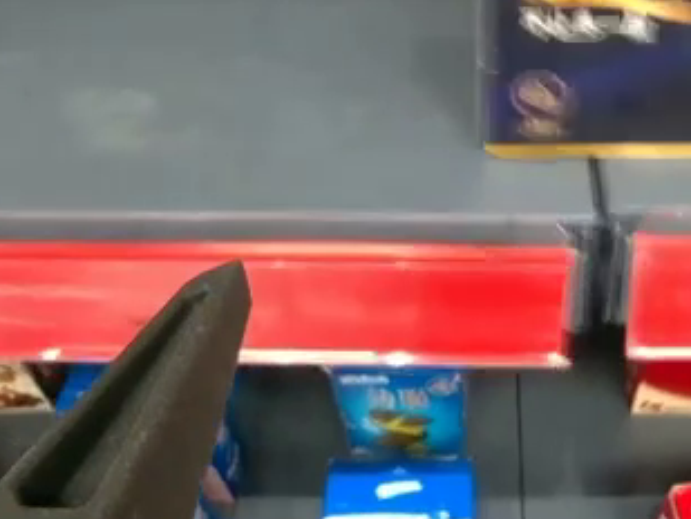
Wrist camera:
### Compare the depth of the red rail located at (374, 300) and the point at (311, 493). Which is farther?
The point at (311, 493) is further.

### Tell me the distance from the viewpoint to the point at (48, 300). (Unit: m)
That's 0.253 metres.

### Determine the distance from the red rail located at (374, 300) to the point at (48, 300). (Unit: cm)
Around 10.4 centimetres.

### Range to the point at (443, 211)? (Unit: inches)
It's 9.0 inches away.

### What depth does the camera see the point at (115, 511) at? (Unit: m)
About 0.080 metres.

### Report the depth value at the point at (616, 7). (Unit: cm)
Depth: 20.2 centimetres.

